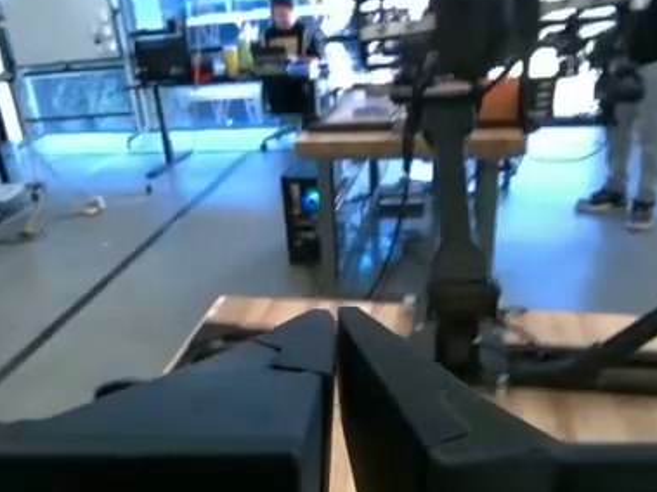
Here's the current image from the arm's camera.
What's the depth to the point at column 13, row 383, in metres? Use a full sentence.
Along the camera's viewing axis, the point at column 13, row 383 is 2.13 m out.
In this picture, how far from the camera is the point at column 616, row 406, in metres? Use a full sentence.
The distance between the lens and the point at column 616, row 406 is 0.69 m.
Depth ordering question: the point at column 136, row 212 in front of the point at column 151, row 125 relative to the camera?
yes
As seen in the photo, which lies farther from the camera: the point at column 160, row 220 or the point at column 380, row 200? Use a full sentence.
Looking at the point at column 160, row 220 and the point at column 380, row 200, the one further back is the point at column 160, row 220.
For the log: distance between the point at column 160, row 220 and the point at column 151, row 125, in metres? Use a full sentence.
The point at column 160, row 220 and the point at column 151, row 125 are 1.74 m apart.
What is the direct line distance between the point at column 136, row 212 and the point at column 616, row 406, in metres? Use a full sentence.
The distance separating the point at column 136, row 212 and the point at column 616, row 406 is roughly 3.56 m.
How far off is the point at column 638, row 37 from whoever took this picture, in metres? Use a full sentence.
The point at column 638, row 37 sits 2.92 m from the camera.
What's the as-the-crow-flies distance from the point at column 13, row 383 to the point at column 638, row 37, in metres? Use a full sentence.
The Euclidean distance from the point at column 13, row 383 to the point at column 638, row 37 measures 3.32 m.
